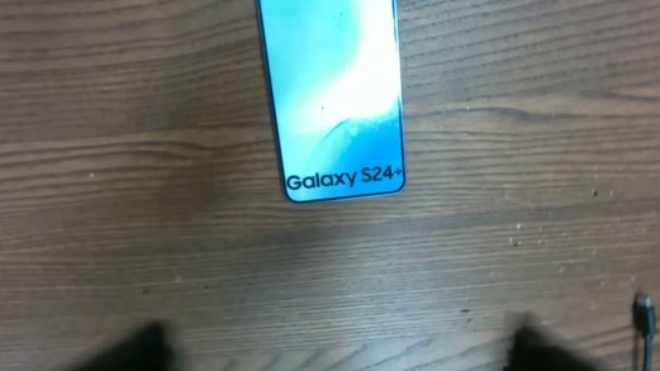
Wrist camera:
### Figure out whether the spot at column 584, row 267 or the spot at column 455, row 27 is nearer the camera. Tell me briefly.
That would be the spot at column 455, row 27.

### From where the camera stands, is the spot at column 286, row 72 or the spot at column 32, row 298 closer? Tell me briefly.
The spot at column 286, row 72 is nearer.

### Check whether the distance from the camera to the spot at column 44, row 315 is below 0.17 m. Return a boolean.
false

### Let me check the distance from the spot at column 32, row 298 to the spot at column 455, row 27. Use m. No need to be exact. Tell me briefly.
It comes to 0.32 m.

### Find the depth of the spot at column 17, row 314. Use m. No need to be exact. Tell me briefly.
Maybe 0.28 m.

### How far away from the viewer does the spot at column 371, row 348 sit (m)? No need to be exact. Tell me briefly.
It's roughly 0.29 m from the lens.

